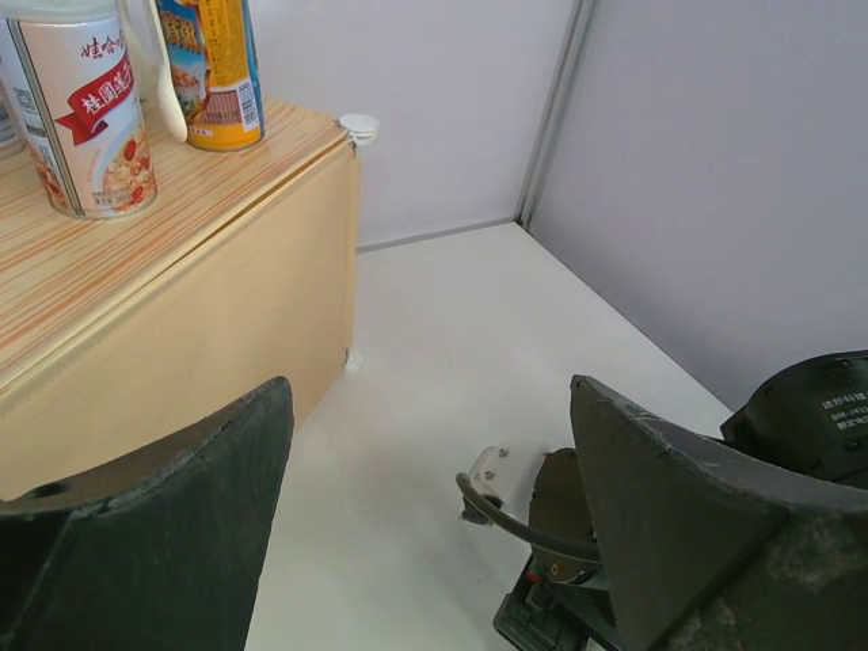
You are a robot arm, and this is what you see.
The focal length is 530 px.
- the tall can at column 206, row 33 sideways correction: Left: 16 centimetres
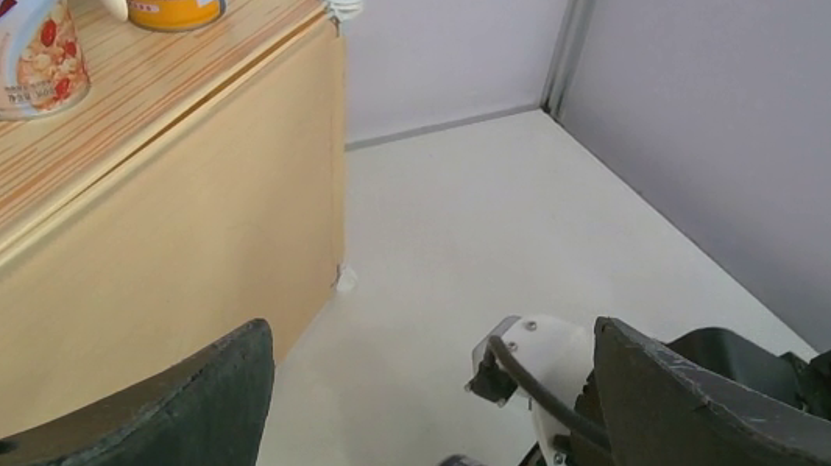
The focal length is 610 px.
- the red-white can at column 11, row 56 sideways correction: Left: 20 centimetres
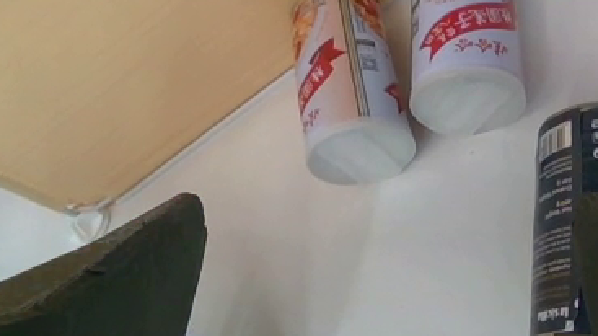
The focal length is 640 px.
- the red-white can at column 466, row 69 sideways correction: Right: 4 centimetres
